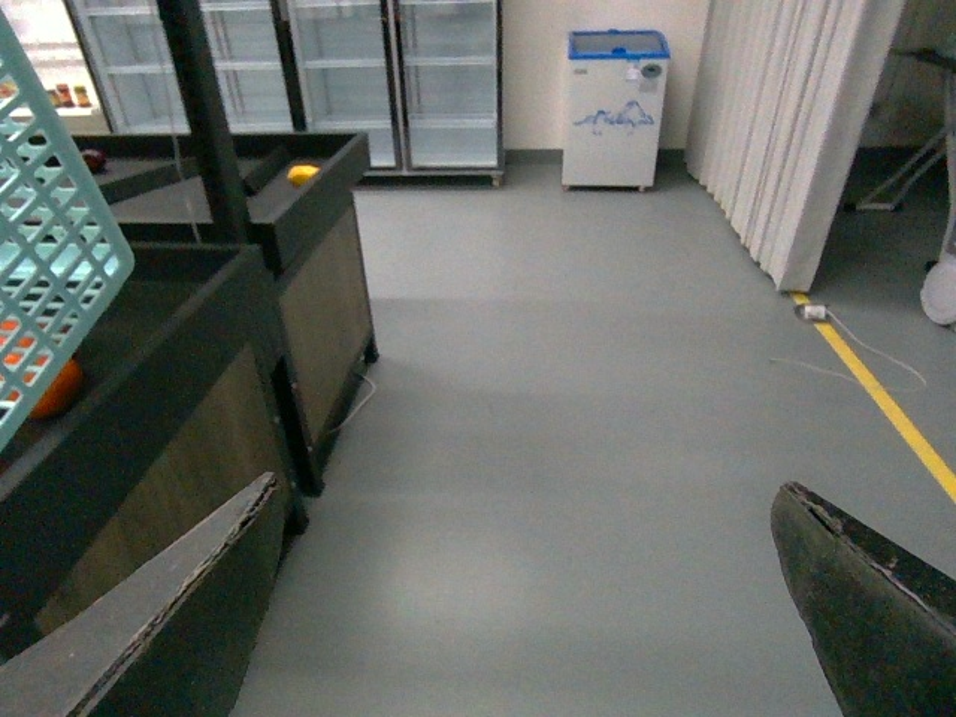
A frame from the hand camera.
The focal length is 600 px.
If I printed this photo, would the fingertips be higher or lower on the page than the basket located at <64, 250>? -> lower
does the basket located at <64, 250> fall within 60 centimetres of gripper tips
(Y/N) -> Y
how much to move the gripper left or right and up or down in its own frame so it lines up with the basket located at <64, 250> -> 29.3 centimetres to the left and 6.4 centimetres down
